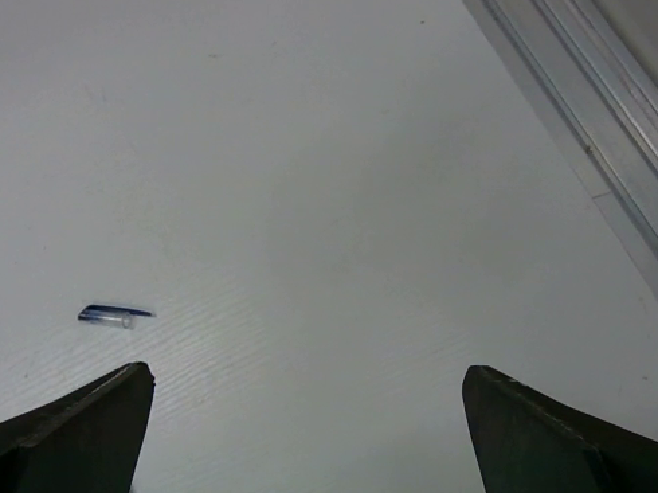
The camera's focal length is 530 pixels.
Q: how far from the metal rail near 631,184 are the gripper tips right now
Measure in centimetres.
A: 31.0 cm
